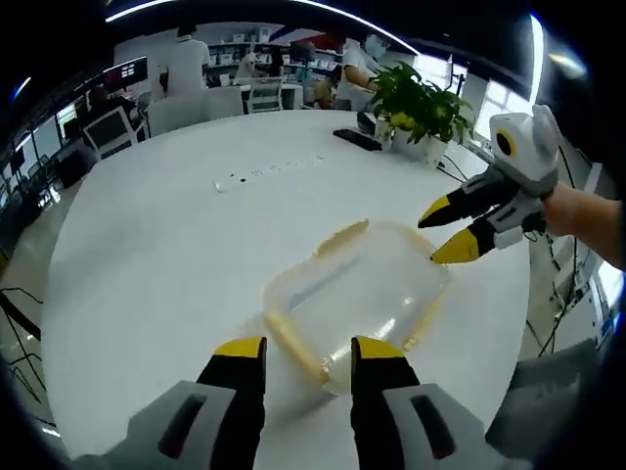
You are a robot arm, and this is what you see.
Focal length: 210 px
**Question:** Could you check which is nearer to the camera, the white round table @ (x=176, y=245) or the spot at (x=438, y=106)?
**Answer:** The white round table @ (x=176, y=245)

**Question:** Let me check the distance from the spot at (x=333, y=286) to the white round table @ (x=176, y=245).
**Answer:** 22.1 centimeters

**Question:** Could you estimate how far the potted plant @ (x=421, y=103) is from the camera?
**Answer:** 45.8 centimeters

**Question:** Quick one: depth of the spot at (x=417, y=294)?
**Answer:** 24.0 centimeters

**Question:** Looking at this photo, what's the depth of the spot at (x=301, y=385)?
**Answer:** 15.9 centimeters

**Question:** Along the viewing direction, how far away is the spot at (x=333, y=286)?
**Answer:** 23.7 centimeters

